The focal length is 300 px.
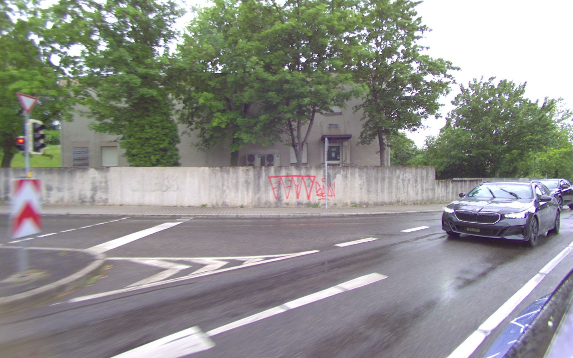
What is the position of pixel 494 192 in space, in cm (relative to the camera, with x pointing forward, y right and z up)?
(918, 657, -51)

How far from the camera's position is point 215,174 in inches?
548

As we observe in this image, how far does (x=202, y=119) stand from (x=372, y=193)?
1268 centimetres

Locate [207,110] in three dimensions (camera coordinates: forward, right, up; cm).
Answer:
(1613, -409, 341)

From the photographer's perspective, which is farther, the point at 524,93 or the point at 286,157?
the point at 524,93

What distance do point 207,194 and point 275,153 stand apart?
28.9 feet

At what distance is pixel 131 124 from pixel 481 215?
14531mm

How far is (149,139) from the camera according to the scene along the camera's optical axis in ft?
48.1

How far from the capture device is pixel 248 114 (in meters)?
18.2

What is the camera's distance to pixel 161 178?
13.8m

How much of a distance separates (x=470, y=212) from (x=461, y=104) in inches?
1215

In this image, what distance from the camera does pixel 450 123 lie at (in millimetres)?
38912

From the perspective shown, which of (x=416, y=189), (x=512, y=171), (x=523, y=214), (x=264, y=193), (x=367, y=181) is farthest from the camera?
(x=512, y=171)

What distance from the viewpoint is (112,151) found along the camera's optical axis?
2300cm

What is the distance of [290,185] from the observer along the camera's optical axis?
1434 cm

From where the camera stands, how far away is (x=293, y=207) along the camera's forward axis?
14.1 m

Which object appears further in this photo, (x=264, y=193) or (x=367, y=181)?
(x=367, y=181)

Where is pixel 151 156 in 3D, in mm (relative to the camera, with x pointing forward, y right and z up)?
(14841, -6577, 938)

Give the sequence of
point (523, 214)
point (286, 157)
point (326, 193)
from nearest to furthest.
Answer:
point (523, 214) → point (326, 193) → point (286, 157)

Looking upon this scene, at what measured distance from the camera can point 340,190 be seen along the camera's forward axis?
15.0m

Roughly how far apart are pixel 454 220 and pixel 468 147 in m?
31.0

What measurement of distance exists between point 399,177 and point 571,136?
179ft

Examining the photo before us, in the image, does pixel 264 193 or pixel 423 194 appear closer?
pixel 264 193
